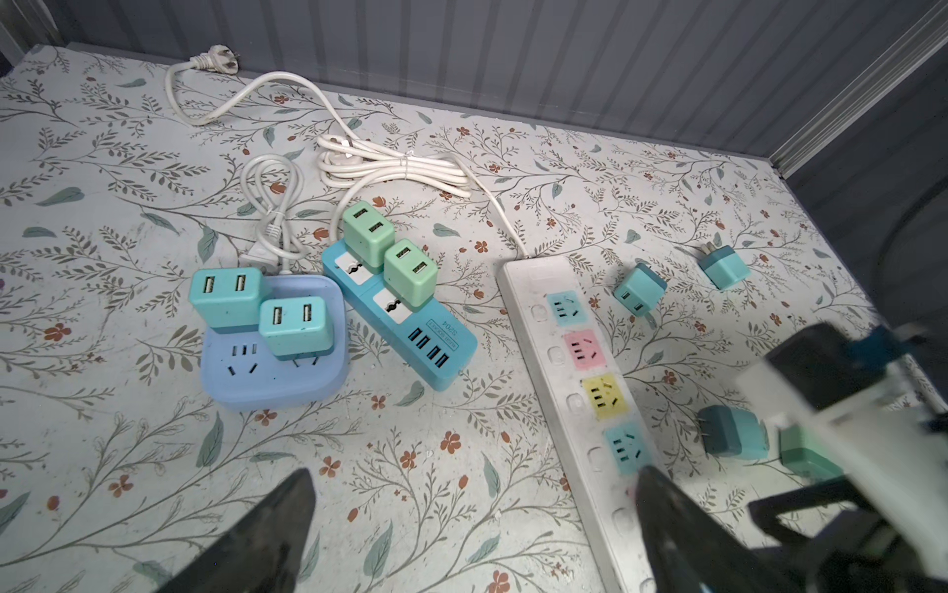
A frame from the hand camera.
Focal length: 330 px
After the teal cube plug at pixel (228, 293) and the white power strip trade places, the white power strip ends up on which side of where it started in the image, right or left? left
Hit the teal cube plug sideways toward the nearest side edge of the frame. Which way is that, right or left? left
To crop the teal cube plug out of the photo while keeping the white power strip, which edge should you trim from: top or bottom? top
In a coordinate system for this image where y increases upward, would the white power strip get a higher y value than the teal cube plug? no
